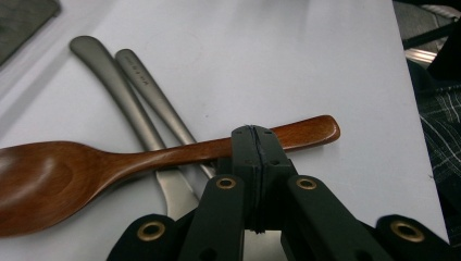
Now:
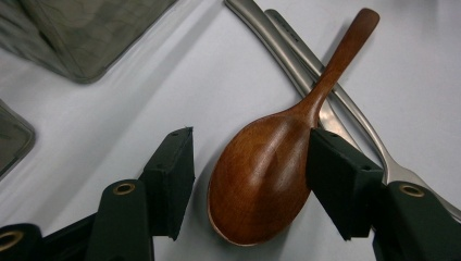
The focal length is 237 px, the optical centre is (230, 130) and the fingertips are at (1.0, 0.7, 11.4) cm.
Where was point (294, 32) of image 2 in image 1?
[147, 73]
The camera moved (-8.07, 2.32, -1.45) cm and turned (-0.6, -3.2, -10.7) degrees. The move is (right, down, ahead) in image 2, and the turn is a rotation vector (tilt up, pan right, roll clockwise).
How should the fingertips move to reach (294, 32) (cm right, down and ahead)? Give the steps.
In image 1: (147, 73)
Lens distortion: small
Without the rotation = (147, 73) rotated by (0.6, 3.2, 10.7) degrees = (173, 58)
Disparity in x = 173 - 294 = -121 px
Pixels from centre = 173 - 230 = -57 px
Depth = (focal length · move right - pixels from centre · move ahead) / disparity = (237 · (-8.07) - (-57) · (-1.45)) / (-121) = (-1912.59 - 82.65) / (-121) = -1995.24 / (-121) = 16.5 cm
Right of the camera = (x - centre x) · depth / focal length = (294 - 230) · 16.5 / 237 = 4.5 cm
Down from the camera = (y - centre y) · depth / focal length = (32 - 130) · 16.5 / 237 = -6.8 cm
Offset = (right, down, depth) - fingertips = (4.5, -6.8, 16.5) - (1.0, 0.7, 11.4) = (3.5, -7.5, 5.1) cm
Between the fingers? no
